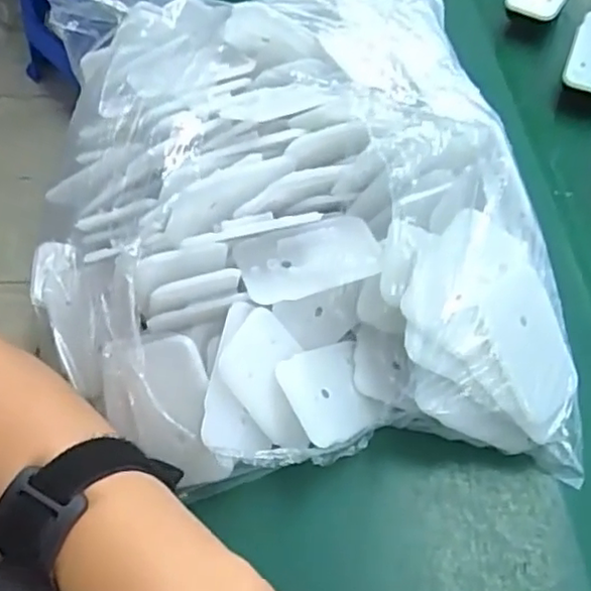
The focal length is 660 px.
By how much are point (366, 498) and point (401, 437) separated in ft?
0.11

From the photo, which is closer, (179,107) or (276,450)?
(276,450)

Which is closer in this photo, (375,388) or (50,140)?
(375,388)

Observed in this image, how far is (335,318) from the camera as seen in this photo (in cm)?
33.0

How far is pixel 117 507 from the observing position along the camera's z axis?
0.823 feet

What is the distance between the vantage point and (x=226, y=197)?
1.016 ft

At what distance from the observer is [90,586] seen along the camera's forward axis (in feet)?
0.77

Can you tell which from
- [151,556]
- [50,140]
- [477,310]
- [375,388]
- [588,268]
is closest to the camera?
[151,556]

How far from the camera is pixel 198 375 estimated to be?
29.8 centimetres

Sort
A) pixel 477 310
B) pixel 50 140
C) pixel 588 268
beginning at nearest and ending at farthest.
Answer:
1. pixel 477 310
2. pixel 588 268
3. pixel 50 140

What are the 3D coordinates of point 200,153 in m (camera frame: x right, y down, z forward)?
(-0.047, -0.070, 0.326)

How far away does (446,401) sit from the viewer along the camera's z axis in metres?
0.30

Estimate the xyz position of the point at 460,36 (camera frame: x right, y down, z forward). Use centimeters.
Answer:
(13.7, -21.5, 56.2)

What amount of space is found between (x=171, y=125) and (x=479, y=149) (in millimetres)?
154

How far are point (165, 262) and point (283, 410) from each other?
86 millimetres

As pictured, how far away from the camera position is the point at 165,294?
294 mm

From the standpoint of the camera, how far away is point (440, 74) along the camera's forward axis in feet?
1.16

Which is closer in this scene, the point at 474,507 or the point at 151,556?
the point at 151,556

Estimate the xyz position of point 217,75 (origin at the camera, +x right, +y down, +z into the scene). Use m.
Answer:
(-0.043, -0.119, 0.359)

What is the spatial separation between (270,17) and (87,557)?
0.936 feet

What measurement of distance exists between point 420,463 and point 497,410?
4.6cm

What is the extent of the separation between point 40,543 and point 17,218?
51.69 inches

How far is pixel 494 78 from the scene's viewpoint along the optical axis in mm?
533
